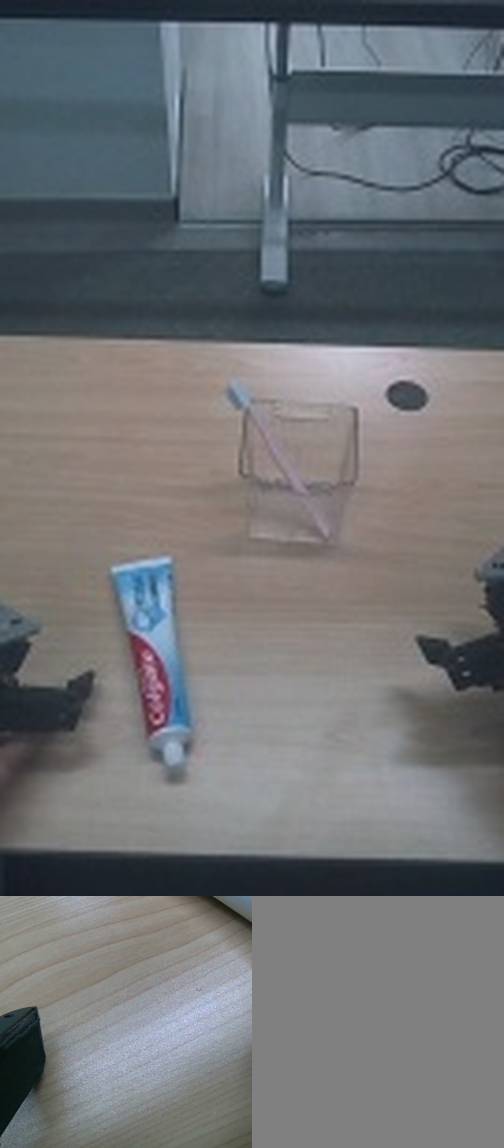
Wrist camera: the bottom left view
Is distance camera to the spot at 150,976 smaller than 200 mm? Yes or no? yes
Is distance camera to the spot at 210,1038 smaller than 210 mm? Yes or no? yes
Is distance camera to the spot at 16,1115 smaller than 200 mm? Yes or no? yes
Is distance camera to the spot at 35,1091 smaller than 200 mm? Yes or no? yes
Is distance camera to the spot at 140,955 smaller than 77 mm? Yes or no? no
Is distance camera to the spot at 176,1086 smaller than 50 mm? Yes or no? no
